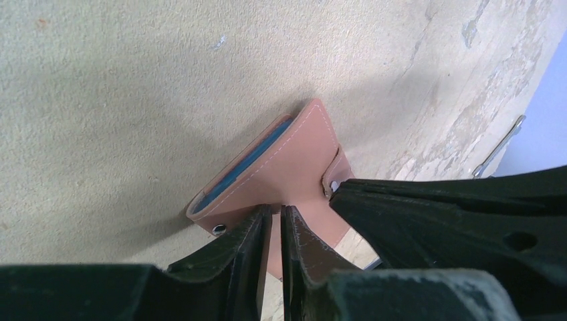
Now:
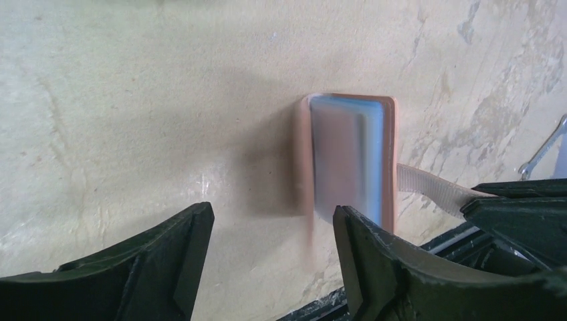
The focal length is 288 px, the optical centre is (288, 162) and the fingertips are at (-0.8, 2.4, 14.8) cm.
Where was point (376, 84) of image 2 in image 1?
[361, 104]
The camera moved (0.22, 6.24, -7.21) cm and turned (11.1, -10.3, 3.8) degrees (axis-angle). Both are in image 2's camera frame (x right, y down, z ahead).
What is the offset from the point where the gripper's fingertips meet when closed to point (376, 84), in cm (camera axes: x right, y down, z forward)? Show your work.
Same point in image 1: (361, 104)
Lens distortion: small
With the camera's turn undone = (361, 104) rotated by (-11.1, 10.3, -3.8) degrees = (415, 152)
Shift in y = 152 - 84 = 68 px
Pixels from centre = 152 - 162 = -10 px
Depth = (focal length · move down - pixels from centre · move ahead) / shift = (288 · 6.24 - (-10) · (-7.21)) / 68 = (1797.12 - 72.1) / 68 = 1725.02 / 68 = 25.4 cm
Right of the camera = (x - centre x) · depth / focal length = (376 - 288) · 25.4 / 288 = 7.8 cm
Down from the camera = (y - centre y) · depth / focal length = (84 - 162) · 25.4 / 288 = -6.9 cm
From the fingertips = (right, down, depth) - fingertips = (7.8, -6.9, 25.4) - (-0.8, 2.4, 14.8) = (8.6, -9.3, 10.6) cm
Between the fingers? no
